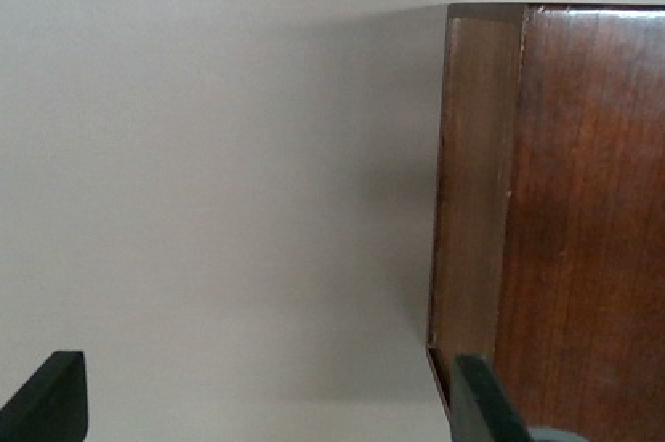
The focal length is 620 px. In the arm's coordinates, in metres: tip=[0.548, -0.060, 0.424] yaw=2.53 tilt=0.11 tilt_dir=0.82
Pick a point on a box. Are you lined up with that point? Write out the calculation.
Box: at (656, 242)
Where the gripper would land: (303, 131)
Error right in the picture ≈ 0.223 m
Error up in the picture ≈ -0.040 m
Picture right, in the arm's axes = (cos(yaw), sin(yaw)) = (cos(2.53), sin(2.53)) = (-0.819, 0.574)
Picture up, in the arm's axes = (-sin(yaw), cos(yaw)) = (-0.574, -0.819)
Move = error right * picture right + error up * picture up = 0.223 * (-0.819, 0.574) + (-0.040) * (-0.574, -0.819) = (-0.160, 0.161) m
Goal = tip + move = (0.548, -0.060) + (-0.160, 0.161) = (0.388, 0.101) m
Distance to move = sqrt((-0.160)^2 + 0.161^2) = 0.227 m
Lined up (within 0.02 m)? 0.227 >= 0.02, so no
